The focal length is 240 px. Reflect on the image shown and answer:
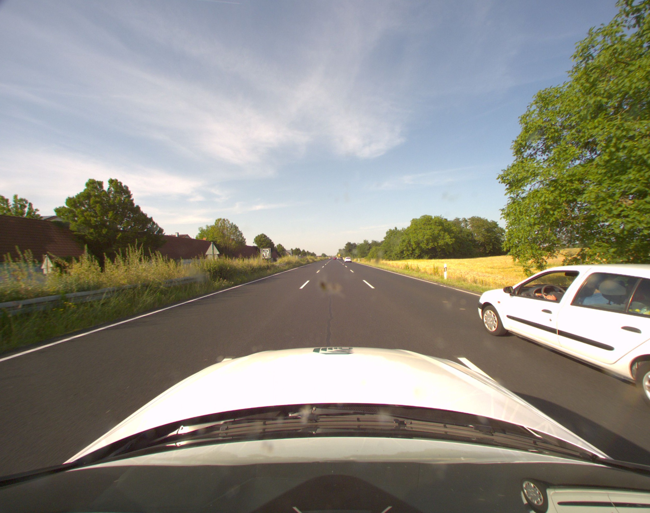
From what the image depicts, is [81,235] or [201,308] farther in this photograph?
[81,235]

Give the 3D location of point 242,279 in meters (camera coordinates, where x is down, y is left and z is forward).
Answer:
(1.47, 5.36, 15.06)

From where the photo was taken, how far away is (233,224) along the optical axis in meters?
59.4

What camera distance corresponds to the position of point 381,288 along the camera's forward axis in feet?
36.9

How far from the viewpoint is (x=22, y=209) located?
29.1 metres

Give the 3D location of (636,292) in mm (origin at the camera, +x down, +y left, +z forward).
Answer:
(388, -3175, 2520)

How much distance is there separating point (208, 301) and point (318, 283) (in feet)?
20.3

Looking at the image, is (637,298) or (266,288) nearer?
(637,298)

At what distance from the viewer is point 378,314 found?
20.3 feet

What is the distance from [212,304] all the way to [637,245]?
13.1m

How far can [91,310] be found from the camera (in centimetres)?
607

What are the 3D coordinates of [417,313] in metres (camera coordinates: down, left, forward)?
(1.51, -2.28, 6.34)

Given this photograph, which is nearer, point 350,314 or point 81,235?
point 350,314

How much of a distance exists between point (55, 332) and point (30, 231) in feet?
92.2

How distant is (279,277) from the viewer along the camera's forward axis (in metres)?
18.3

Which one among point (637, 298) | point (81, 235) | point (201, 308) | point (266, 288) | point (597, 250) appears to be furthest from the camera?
point (81, 235)

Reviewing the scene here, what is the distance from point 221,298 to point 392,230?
243ft

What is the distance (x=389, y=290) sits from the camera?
10726mm

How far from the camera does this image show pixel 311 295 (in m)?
9.40

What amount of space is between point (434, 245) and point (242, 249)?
52.8m

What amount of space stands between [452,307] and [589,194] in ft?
14.5

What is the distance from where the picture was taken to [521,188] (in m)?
8.88

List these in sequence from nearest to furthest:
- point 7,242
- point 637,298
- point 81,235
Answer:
1. point 637,298
2. point 7,242
3. point 81,235
